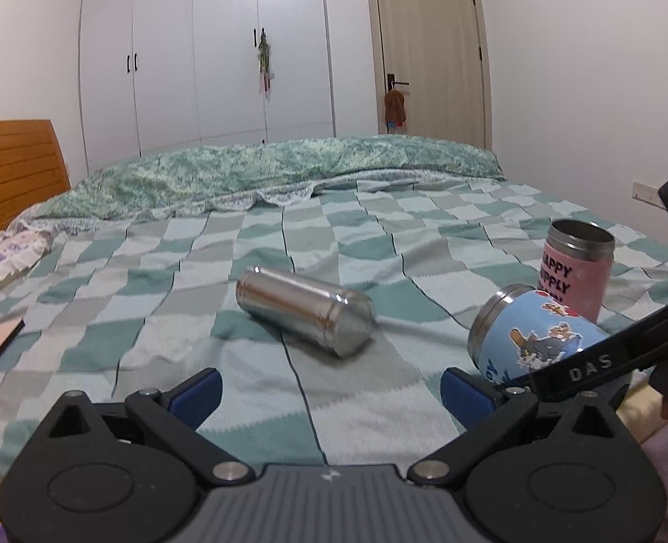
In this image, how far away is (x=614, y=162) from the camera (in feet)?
4.396

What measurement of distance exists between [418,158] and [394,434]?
1047 millimetres

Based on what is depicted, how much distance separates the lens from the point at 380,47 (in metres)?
1.994

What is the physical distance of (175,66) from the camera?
1.789 meters

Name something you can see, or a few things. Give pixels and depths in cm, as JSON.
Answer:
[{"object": "steel cup", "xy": [304, 315], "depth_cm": 31.5}]

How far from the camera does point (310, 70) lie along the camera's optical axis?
198.2 cm

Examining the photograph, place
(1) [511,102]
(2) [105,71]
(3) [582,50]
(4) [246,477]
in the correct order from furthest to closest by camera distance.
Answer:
1. (1) [511,102]
2. (2) [105,71]
3. (3) [582,50]
4. (4) [246,477]

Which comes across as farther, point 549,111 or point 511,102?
point 511,102

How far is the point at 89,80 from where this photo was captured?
1659mm

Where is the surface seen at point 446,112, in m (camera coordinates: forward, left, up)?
(2.250, -0.822, 1.181)

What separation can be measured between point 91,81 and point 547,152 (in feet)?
10.289

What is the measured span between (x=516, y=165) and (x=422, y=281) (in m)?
2.280

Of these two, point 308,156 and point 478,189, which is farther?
point 308,156

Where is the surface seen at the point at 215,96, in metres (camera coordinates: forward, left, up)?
(1.931, 0.758, 1.137)

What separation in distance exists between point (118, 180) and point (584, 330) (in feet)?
4.276

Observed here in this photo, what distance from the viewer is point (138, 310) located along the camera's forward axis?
0.427 metres

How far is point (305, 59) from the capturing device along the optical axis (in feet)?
6.389

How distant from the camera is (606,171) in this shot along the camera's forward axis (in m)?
1.413
